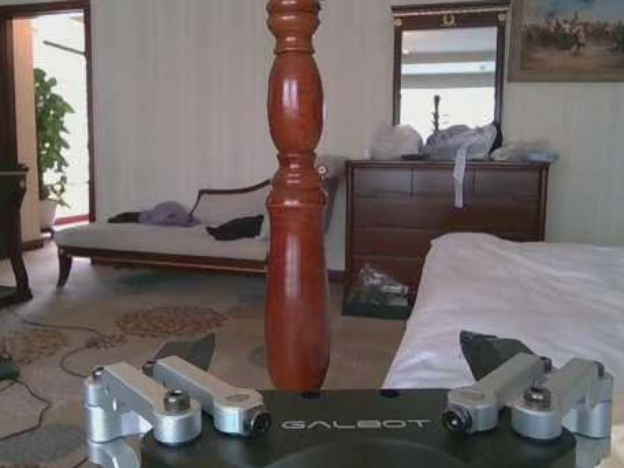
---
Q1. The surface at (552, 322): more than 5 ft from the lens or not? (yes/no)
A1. no

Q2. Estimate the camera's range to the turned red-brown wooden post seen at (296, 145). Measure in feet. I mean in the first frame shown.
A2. roughly 2.4 ft

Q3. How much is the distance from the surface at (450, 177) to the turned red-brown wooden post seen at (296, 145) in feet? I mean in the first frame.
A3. roughly 8.5 ft

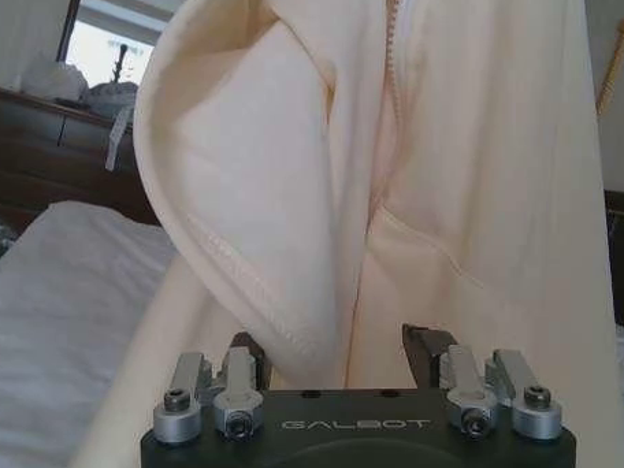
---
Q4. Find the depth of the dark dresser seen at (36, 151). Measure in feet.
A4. roughly 9.2 ft

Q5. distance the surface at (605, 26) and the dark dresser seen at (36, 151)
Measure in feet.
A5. roughly 9.7 ft

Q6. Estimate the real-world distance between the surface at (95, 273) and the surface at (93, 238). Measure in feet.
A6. roughly 0.9 ft

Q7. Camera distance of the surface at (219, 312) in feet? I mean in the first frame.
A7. roughly 10.1 ft

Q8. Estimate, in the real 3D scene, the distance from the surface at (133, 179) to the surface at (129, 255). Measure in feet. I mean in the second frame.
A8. roughly 6.0 ft

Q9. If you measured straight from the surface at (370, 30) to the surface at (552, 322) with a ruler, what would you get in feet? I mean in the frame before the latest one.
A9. roughly 10.5 ft

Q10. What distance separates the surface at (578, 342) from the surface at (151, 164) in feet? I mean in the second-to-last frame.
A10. roughly 12.7 ft

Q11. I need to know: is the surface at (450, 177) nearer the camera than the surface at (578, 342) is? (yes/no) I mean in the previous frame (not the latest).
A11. no

